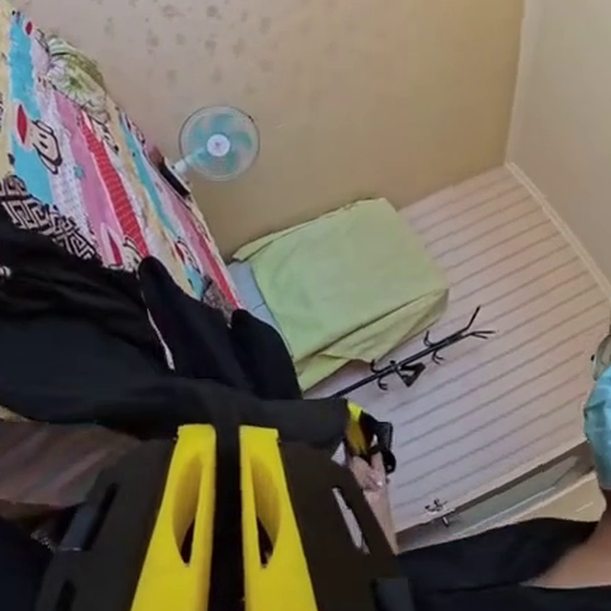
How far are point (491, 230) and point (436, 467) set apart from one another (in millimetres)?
2235

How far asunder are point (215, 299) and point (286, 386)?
0.48 m

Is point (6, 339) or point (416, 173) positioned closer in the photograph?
point (6, 339)

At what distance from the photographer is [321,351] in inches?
115.67

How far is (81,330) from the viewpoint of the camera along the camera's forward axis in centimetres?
53.3

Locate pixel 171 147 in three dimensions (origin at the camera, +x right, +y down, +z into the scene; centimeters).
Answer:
(-75.6, -99.6, 230.4)

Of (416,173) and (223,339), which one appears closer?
(223,339)

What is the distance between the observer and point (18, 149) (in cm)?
71.8

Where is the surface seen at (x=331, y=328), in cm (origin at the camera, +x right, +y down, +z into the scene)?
(19.0, 16.3, 294.5)

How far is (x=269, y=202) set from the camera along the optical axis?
306.3cm

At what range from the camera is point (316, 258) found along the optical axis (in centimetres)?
321.5

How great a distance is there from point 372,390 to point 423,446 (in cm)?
61.0

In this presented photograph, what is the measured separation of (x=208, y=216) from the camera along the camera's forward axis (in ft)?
9.42

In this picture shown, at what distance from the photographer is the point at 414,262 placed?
3.21 metres

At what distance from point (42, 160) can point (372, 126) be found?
2.56 m

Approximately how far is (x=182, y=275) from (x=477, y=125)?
10.460 ft

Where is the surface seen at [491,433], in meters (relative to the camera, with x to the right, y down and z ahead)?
(1.518, 0.915, 2.906)

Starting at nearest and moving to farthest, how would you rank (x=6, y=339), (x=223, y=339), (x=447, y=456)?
(x=6, y=339), (x=223, y=339), (x=447, y=456)

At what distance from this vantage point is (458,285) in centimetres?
344.3

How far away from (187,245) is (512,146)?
140.21 inches

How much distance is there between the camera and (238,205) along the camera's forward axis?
115.98 inches

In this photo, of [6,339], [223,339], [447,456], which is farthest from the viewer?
[447,456]

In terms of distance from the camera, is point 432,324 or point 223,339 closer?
point 223,339
